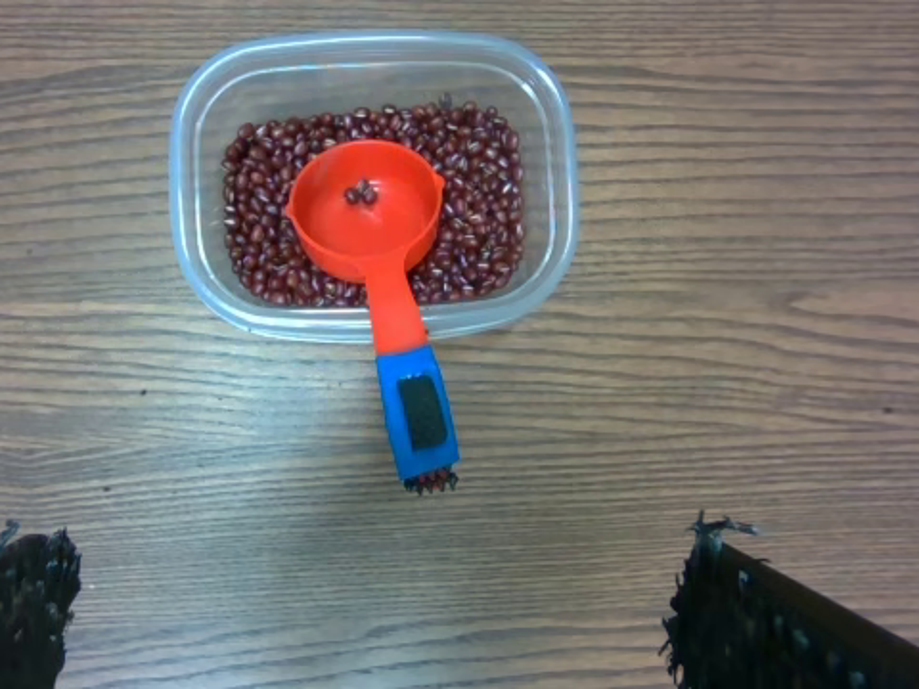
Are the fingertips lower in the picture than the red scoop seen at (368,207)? Yes.
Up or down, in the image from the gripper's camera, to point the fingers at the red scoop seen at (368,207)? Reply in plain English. Move the hand up.
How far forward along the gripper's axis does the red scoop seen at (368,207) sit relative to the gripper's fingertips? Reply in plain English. 7.9 inches.
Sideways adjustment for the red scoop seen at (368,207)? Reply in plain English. From here, 0.3 inches to the left.
